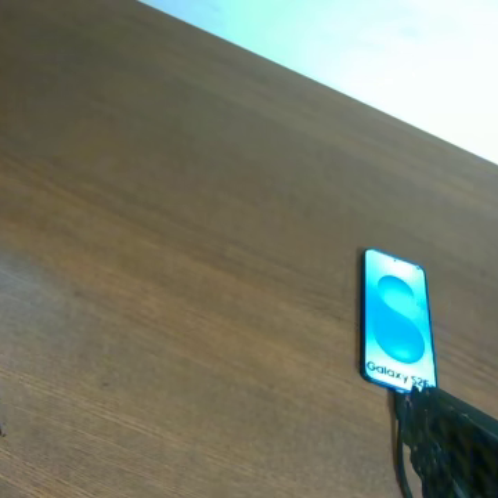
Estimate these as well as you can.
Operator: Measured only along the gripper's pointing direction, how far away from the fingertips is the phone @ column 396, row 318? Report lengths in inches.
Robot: 12.1 inches
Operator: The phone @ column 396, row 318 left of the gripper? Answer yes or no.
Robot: no
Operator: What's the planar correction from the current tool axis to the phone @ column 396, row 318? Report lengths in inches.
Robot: right 7.5 inches / down 7.5 inches
